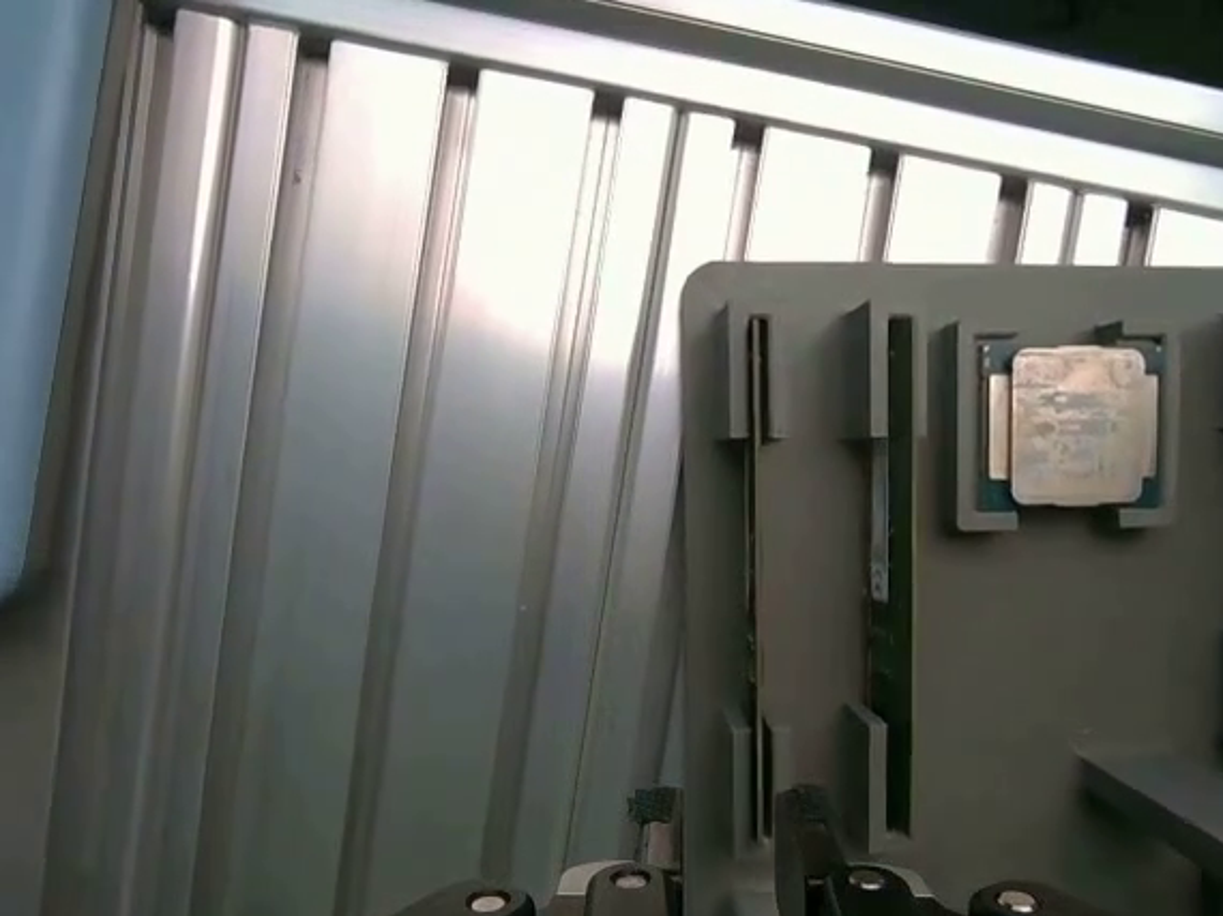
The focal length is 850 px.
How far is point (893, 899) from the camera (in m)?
0.099
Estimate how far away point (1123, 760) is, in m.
0.247
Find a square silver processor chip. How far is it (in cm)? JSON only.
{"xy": [1084, 419], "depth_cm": 23.1}
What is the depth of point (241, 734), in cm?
23.6
